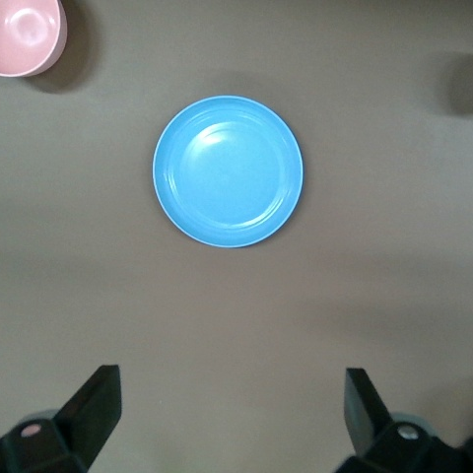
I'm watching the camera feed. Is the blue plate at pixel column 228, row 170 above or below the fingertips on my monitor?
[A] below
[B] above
B
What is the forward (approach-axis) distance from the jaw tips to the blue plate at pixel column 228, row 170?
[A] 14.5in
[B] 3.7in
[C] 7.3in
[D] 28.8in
A
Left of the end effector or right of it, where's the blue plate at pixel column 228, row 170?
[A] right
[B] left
B
